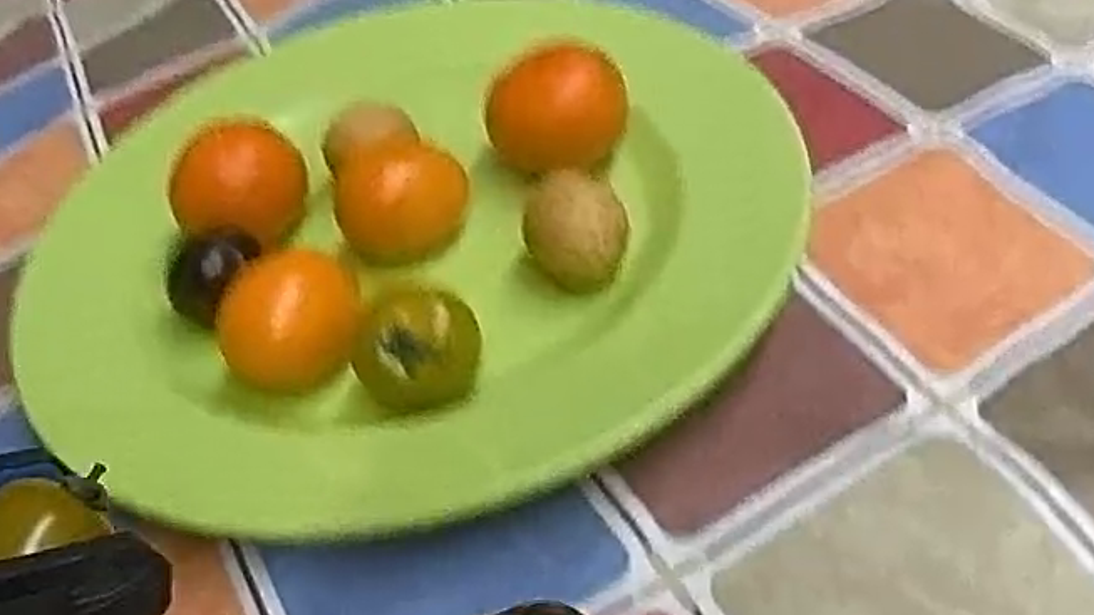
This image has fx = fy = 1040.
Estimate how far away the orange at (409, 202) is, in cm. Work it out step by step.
Actual span: about 3.4 cm
Opposite edges: (334, 202), (466, 202)
Span in pixels = 466 - 334 = 132 px
Distance = focal length * actual span / span in pixels = 1040 * 3.4 / 132 = 26.8 cm
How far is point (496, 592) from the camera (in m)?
0.205
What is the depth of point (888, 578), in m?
0.191
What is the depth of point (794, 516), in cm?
20.5
